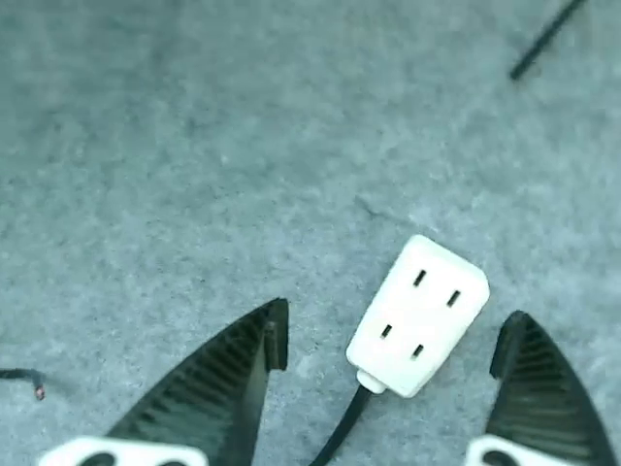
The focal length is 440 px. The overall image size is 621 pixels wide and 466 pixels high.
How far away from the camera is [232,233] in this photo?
16.2 centimetres

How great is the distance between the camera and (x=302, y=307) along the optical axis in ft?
0.53

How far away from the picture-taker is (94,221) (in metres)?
0.18

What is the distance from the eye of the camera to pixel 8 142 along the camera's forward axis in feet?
0.59

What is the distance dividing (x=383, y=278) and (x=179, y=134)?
0.09 metres

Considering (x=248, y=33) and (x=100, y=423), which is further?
(x=100, y=423)

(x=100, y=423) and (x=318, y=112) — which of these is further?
(x=100, y=423)

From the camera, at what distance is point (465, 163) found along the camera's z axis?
0.14 metres

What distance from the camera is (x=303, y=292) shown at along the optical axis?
0.16 meters

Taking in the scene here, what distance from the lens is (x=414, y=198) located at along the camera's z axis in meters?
0.14

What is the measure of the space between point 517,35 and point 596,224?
6.0 centimetres

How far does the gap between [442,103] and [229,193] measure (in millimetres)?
79

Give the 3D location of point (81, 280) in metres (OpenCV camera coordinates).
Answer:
(-0.101, 0.019, 0.184)

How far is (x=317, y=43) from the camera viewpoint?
140 mm

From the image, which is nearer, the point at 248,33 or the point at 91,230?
the point at 248,33

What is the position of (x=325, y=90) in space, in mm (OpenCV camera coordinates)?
(1, -47, 143)

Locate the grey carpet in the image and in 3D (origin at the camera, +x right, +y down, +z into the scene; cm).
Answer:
[194, 146], at (-4.6, -3.2, 15.9)

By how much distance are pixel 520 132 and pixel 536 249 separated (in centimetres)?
3.6

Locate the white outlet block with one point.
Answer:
(417, 316)
